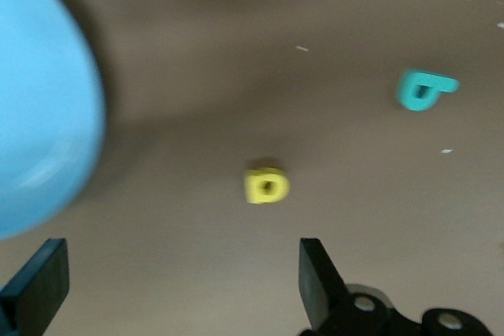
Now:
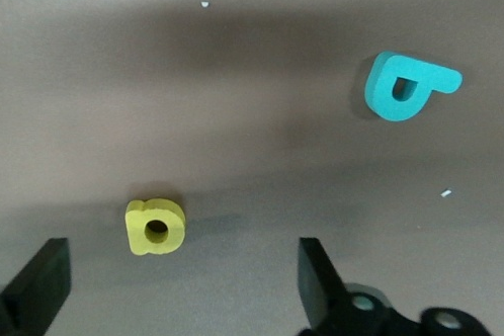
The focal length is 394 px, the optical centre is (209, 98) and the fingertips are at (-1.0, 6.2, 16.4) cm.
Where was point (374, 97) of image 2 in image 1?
[403, 97]
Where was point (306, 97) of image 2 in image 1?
[360, 98]
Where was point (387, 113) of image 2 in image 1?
[410, 106]
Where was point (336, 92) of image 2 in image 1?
[379, 92]
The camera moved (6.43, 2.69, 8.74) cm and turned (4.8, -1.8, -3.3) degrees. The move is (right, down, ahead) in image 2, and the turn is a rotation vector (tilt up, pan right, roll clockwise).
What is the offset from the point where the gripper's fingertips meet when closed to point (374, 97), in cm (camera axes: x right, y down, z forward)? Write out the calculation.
In image 1: (403, 97)
Lens distortion: small
Corrected for the turn = (403, 97) rotated by (-4.8, 1.8, 3.3) degrees = (418, 142)
Disparity in y = 142 - 97 = 45 px
Pixels from centre = 142 - 98 = 44 px
Depth = (focal length * move down - pixels from centre * move ahead) / disparity = (394 * 2.69 - 44 * 8.74) / 45 = (1059.86 - 384.56) / 45 = 675.3 / 45 = 15.0 cm
Right of the camera = (x - centre x) * depth / focal length = (374 - 209) * 15.0 / 394 = 6.3 cm
Down from the camera = (y - centre y) * depth / focal length = (97 - 98) * 15.0 / 394 = 0.0 cm
Offset = (right, down, depth) - fingertips = (6.3, 0.0, 15.0) - (-1.0, 6.2, 16.4) = (7.3, -6.2, -1.4) cm
Between the fingers? no
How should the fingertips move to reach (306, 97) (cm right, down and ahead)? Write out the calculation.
In image 1: (360, 98)
Lens distortion: small
Corrected for the turn = (360, 98) rotated by (-4.8, 1.8, 3.3) degrees = (374, 141)
Disparity in x = 374 - 306 = 68 px
Pixels from centre = 374 - 209 = 165 px
Depth = (focal length * move right - pixels from centre * move ahead) / disparity = (394 * 6.43 - 165 * 8.74) / 68 = (2533.42 - 1442.1) / 68 = 1091.32 / 68 = 16.0 cm
Right of the camera = (x - centre x) * depth / focal length = (306 - 209) * 16.0 / 394 = 3.9 cm
Down from the camera = (y - centre y) * depth / focal length = (97 - 98) * 16.0 / 394 = 0.0 cm
Offset = (right, down, depth) - fingertips = (3.9, 0.0, 16.0) - (-1.0, 6.2, 16.4) = (4.9, -6.2, -0.4) cm
Between the fingers? no
